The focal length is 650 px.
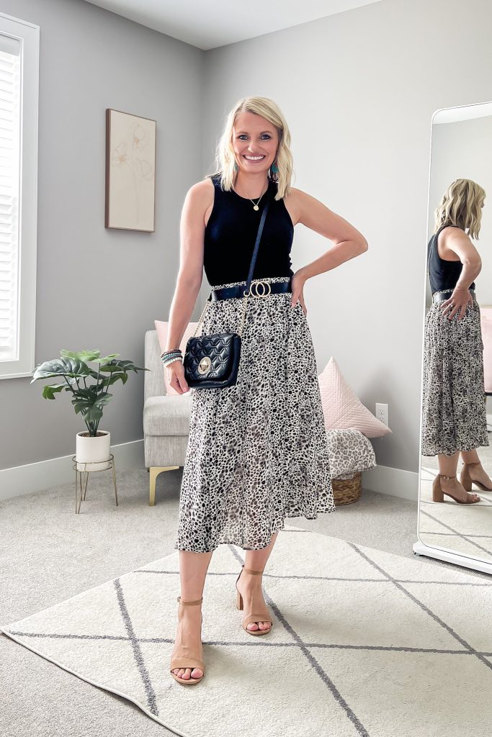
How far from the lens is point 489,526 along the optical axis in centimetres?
241

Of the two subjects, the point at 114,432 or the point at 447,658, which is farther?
the point at 114,432

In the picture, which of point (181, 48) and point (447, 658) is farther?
point (181, 48)

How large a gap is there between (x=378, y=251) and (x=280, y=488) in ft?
6.12

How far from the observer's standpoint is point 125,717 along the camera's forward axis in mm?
1516

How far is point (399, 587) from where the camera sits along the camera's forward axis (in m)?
2.23

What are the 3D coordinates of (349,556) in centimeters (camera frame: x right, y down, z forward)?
(40, 72, 249)

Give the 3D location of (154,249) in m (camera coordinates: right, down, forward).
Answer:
(-0.54, -0.70, 3.80)

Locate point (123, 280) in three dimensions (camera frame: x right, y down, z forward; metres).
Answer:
(-0.69, -0.50, 3.64)

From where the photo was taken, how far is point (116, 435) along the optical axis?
3.69m

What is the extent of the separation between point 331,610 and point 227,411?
0.81 m

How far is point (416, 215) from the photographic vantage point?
3.15m

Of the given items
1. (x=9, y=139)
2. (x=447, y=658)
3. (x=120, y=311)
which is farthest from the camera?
(x=120, y=311)

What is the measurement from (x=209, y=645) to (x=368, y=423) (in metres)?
1.63

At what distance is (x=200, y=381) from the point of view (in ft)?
5.47

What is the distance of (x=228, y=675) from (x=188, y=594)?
23 cm

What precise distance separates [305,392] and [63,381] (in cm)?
197

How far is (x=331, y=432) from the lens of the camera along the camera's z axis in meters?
3.12

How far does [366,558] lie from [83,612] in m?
1.07

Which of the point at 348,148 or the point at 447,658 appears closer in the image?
the point at 447,658

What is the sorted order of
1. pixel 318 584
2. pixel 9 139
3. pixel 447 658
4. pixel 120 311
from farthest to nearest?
pixel 120 311 > pixel 9 139 > pixel 318 584 > pixel 447 658

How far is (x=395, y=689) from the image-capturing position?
1.64 metres

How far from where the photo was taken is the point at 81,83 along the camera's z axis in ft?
10.8
